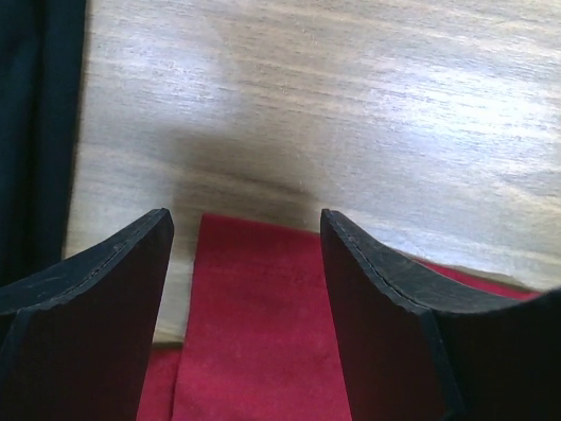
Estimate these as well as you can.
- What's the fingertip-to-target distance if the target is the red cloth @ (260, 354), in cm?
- Around 6.4 centimetres, I'd say.
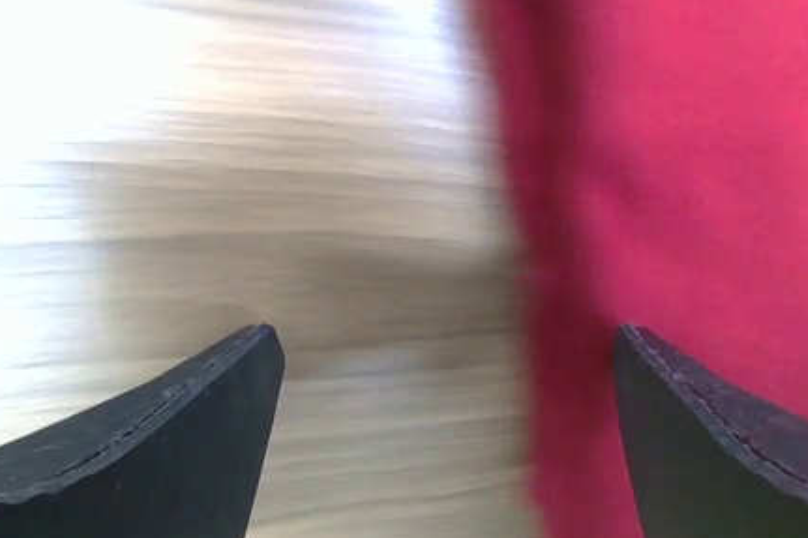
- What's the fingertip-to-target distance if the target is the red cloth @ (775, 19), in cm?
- Around 9.6 centimetres, I'd say.
